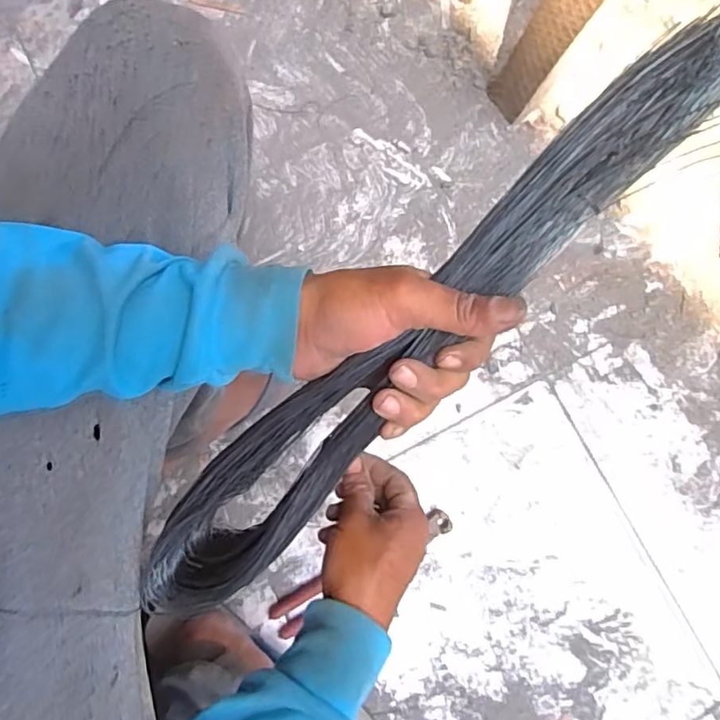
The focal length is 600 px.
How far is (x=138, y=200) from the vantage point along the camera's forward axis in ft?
1.106

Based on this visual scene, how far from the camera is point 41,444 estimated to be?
37.1 centimetres

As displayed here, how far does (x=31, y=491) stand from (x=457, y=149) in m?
0.640

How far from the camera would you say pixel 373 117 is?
0.776 meters

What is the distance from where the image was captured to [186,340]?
320mm

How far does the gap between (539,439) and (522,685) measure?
0.863 ft

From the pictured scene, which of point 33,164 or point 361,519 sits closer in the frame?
point 33,164

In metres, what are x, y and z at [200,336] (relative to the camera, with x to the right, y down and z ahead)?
(-0.086, -0.013, 0.320)

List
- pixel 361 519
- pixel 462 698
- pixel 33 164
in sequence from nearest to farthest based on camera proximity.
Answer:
pixel 33 164 < pixel 361 519 < pixel 462 698

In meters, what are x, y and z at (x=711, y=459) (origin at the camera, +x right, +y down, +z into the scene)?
(0.411, 0.115, 0.732)

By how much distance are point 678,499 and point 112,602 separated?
63.0 centimetres

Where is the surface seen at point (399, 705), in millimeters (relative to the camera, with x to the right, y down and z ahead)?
(41, 367, 667)

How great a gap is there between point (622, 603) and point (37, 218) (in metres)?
0.696

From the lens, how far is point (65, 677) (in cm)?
34.5

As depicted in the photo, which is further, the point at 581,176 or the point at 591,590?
the point at 591,590

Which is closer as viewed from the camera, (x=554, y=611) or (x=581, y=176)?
(x=581, y=176)

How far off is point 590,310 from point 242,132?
21.10 inches

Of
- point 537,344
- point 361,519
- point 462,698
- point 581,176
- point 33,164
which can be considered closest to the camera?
point 581,176

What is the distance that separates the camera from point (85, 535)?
0.363m

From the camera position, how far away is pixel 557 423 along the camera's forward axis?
2.393 feet

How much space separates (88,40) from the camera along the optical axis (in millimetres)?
310

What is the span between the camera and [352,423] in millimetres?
338

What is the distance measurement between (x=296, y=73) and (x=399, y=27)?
158 millimetres
